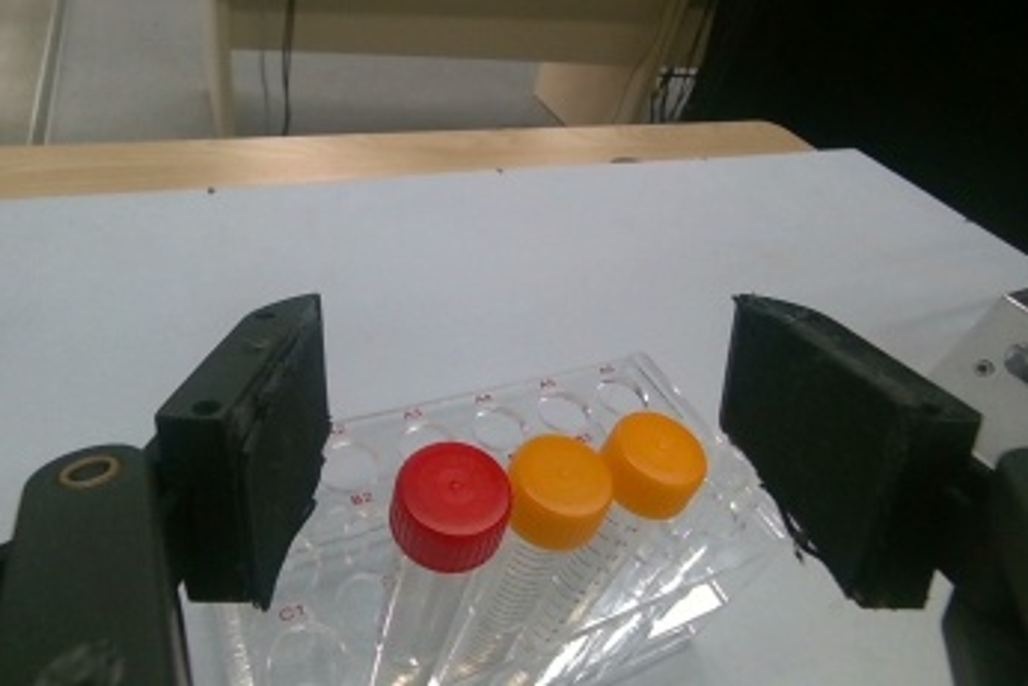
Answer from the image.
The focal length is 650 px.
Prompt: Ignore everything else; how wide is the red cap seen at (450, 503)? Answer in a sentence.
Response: The red cap seen at (450, 503) measures 0.020 meters across.

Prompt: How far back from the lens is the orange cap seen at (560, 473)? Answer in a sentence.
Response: From the lens, the orange cap seen at (560, 473) is about 0.125 meters away.

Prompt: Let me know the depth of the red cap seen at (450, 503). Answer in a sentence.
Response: Relative to the camera, the red cap seen at (450, 503) sits at a depth of 0.110 meters.

